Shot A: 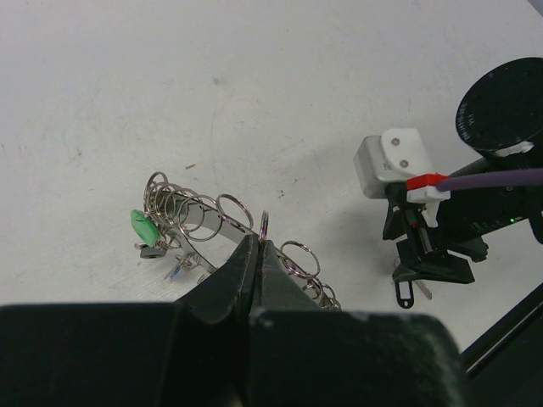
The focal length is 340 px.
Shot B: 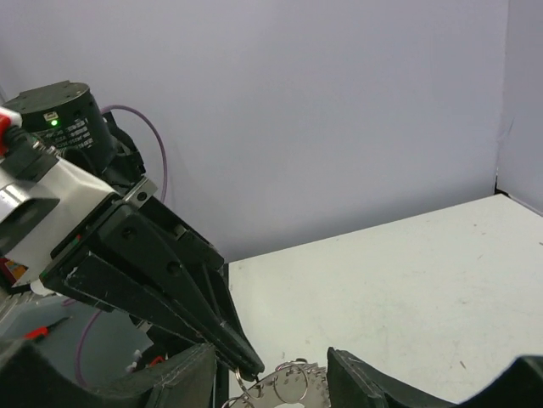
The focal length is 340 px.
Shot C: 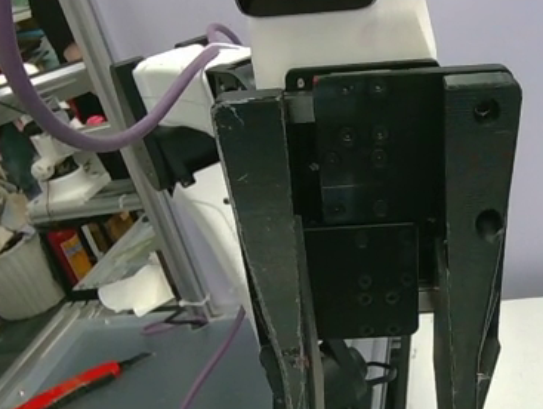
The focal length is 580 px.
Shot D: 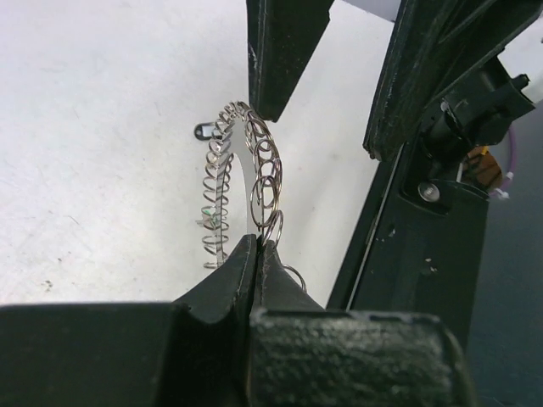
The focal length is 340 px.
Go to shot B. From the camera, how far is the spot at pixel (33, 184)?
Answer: 155 millimetres
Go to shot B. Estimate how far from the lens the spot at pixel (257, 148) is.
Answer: 753 millimetres
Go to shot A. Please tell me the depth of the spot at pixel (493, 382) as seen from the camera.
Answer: 377 millimetres
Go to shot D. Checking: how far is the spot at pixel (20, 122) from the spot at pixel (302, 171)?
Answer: 351 millimetres
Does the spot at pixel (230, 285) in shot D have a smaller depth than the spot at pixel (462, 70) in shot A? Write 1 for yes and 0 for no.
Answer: 1
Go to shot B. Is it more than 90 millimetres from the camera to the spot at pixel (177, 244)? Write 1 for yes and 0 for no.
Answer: 1
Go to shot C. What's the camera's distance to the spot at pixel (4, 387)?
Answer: 877 millimetres
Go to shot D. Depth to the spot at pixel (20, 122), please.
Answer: 402 millimetres
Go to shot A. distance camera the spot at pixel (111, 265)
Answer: 346 millimetres
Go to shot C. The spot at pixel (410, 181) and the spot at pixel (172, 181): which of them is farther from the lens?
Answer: the spot at pixel (172, 181)
